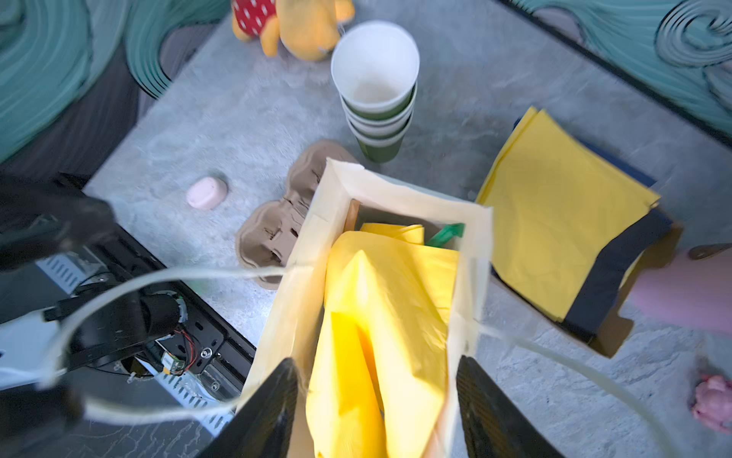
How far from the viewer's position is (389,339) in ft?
0.580

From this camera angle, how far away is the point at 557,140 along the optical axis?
346mm

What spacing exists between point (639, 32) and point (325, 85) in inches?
20.84

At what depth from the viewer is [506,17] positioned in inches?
18.51

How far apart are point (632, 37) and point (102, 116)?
0.928 m

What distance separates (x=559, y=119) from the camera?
442mm

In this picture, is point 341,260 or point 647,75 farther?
point 647,75

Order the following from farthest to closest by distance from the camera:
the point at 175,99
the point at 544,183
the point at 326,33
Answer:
the point at 175,99, the point at 326,33, the point at 544,183

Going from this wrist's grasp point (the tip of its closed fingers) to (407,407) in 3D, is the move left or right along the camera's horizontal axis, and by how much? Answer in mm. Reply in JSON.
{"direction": "right", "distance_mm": 21}

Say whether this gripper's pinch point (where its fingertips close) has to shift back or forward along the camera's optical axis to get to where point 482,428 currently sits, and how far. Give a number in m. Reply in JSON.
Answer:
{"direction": "back", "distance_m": 0.024}

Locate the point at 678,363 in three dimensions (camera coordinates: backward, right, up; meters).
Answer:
(-0.387, 0.455, -0.196)

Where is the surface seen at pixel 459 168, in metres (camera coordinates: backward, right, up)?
(-0.436, 0.140, 0.090)

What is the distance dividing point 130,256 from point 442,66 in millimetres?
617

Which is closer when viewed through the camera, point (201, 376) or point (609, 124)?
point (201, 376)

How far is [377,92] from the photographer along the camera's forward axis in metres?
0.262

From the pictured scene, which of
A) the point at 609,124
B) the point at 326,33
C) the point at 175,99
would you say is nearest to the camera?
the point at 326,33

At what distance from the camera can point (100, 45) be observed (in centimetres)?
41.0

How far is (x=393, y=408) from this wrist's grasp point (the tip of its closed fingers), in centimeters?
10.6

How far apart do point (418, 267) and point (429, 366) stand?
0.252 feet

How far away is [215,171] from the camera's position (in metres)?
0.451

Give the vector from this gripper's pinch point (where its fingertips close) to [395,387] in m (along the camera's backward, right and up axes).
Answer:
(-0.079, 0.014, -0.052)

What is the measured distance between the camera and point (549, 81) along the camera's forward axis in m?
0.451

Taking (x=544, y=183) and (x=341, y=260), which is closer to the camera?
(x=341, y=260)

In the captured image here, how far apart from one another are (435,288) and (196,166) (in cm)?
45.8

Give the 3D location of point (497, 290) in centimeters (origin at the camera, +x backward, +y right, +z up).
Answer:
(-40.7, 19.0, -9.6)

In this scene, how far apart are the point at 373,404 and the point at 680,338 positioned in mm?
504

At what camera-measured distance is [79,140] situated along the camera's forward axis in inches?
17.86
